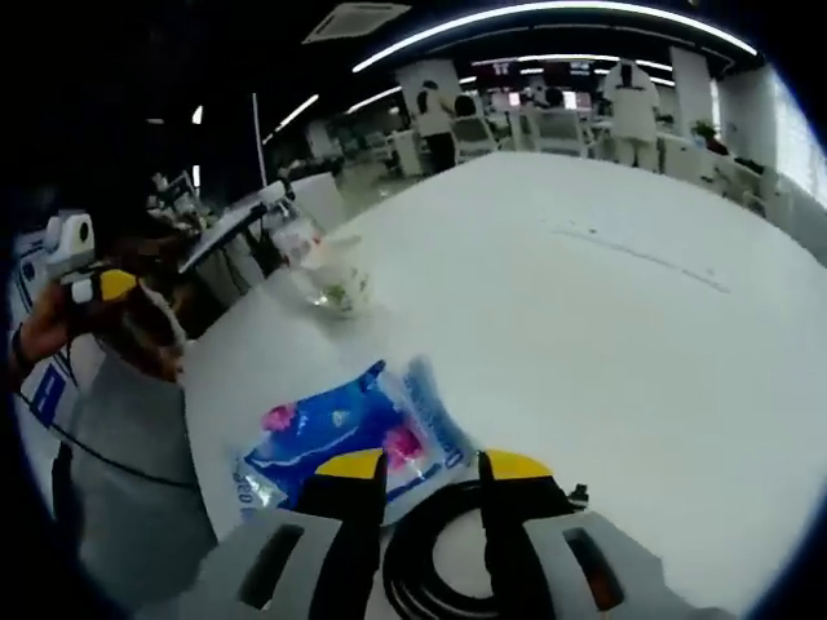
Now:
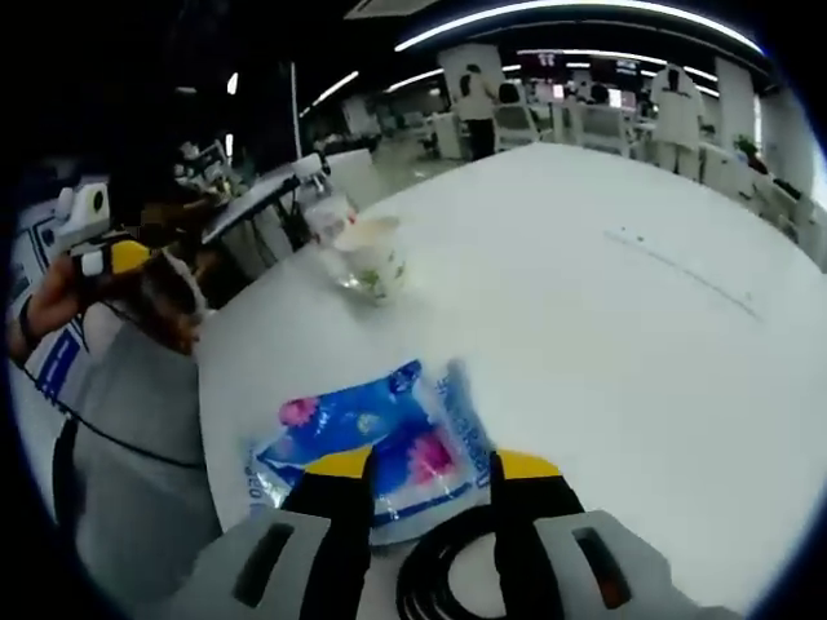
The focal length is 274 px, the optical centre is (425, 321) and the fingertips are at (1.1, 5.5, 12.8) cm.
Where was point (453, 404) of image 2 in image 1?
[419, 395]
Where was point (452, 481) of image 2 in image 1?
[423, 464]
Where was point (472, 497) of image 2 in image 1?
[443, 478]
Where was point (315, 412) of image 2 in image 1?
[295, 416]
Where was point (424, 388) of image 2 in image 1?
[389, 381]
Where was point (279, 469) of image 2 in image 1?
[265, 469]
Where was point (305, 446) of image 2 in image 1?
[287, 446]
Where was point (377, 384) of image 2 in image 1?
[349, 386]
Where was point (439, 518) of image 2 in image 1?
[415, 500]
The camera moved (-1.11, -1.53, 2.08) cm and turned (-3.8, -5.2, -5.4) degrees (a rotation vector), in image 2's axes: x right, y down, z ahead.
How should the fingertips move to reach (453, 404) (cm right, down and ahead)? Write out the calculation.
Match in image 1: (419, 395)
Lens distortion: small
Corrected for the turn = (419, 395) rotated by (3.8, 5.2, 5.4) degrees = (438, 376)
Parallax in y = 376 - 404 = -28 px
Pixels from centre = 376 - 321 = 55 px
Depth = (focal length * move down - pixels from centre * move ahead) / parallax = (274 * (-1.53) - 55 * 2.08) / (-28) = (-419.22 - 114.4) / (-28) = -533.62 / (-28) = 19.1 cm
Right of the camera ~ 2.0 cm
Down from the camera ~ 5.9 cm
Offset = (right, down, depth) - fingertips = (2.0, 5.9, 19.1) - (1.1, 5.5, 12.8) = (0.9, 0.4, 6.3) cm
Would the fingertips close on that exact spot? no
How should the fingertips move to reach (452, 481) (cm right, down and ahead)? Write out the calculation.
Match in image 1: (423, 464)
Lens distortion: too large to triangulate
Estimated depth ~ 14.6 cm
Right of the camera ~ 1.7 cm
Down from the camera ~ 9.7 cm
Offset = (right, down, depth) - fingertips = (1.7, 9.7, 14.6) - (1.1, 5.5, 12.8) = (0.6, 4.2, 1.8) cm
Would the fingertips close on that exact spot? no
